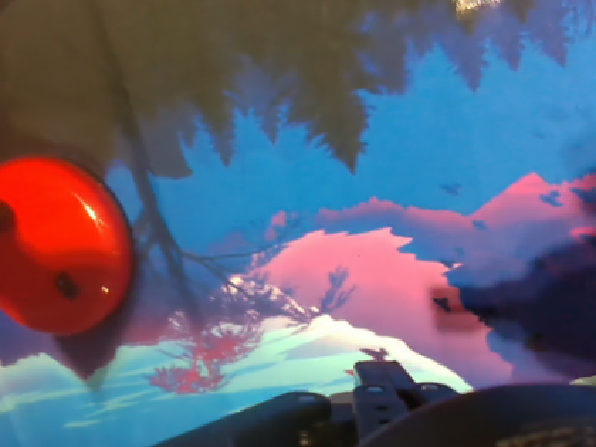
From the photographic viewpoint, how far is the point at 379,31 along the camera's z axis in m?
0.397

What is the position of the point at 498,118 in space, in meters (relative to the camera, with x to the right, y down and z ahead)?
(0.119, -0.062, 0.388)

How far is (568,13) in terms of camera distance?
36.5cm

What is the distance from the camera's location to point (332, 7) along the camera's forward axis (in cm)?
40.2

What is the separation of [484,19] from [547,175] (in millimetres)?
98

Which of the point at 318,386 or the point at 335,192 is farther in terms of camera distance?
the point at 318,386

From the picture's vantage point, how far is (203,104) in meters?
0.443

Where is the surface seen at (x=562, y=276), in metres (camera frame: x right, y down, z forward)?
(0.160, 0.032, 0.397)

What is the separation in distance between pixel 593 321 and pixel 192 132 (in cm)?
28.6

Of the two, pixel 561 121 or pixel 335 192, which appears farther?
pixel 335 192

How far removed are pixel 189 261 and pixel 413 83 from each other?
0.205 m

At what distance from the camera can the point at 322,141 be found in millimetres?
422

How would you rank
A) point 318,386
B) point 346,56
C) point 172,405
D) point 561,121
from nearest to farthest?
point 561,121, point 346,56, point 318,386, point 172,405

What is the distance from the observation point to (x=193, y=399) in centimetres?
50.3

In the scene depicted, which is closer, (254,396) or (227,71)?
(227,71)

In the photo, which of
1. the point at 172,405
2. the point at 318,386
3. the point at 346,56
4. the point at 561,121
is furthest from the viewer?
the point at 172,405

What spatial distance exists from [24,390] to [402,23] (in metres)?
0.437

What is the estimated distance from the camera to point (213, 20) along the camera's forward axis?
42.7cm

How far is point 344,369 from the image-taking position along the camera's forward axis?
456 millimetres

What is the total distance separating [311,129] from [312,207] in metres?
0.052

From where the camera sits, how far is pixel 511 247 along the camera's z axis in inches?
15.84

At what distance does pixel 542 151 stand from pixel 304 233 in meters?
0.158

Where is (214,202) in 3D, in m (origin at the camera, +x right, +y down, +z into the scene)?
(-0.060, -0.015, 0.457)
